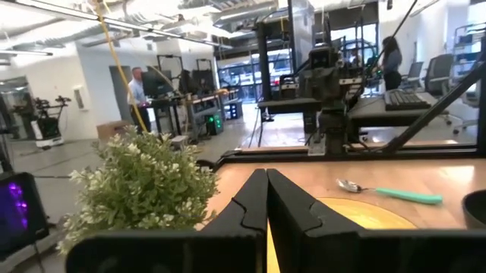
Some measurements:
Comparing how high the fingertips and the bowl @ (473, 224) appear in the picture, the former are higher.
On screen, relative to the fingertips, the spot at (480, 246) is lower.
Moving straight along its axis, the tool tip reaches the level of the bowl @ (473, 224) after 5.4 inches.
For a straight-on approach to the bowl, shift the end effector 10.0 inches right and 5.3 inches down.
